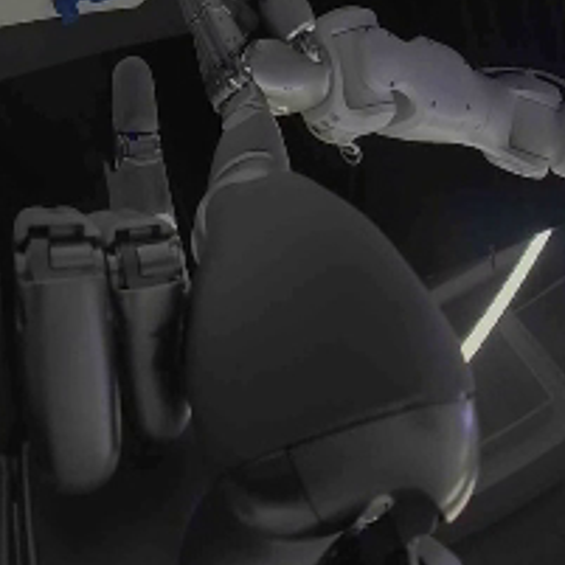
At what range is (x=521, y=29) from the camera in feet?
3.697

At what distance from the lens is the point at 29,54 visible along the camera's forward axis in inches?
12.59

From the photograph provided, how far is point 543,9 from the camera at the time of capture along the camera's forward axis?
1074 millimetres

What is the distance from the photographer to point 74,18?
245 mm

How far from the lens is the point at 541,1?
3.496 feet

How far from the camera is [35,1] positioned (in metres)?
0.215

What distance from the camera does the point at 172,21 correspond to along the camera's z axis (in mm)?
549

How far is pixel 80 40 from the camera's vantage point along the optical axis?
0.380 m

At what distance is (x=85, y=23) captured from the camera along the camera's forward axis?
341 millimetres
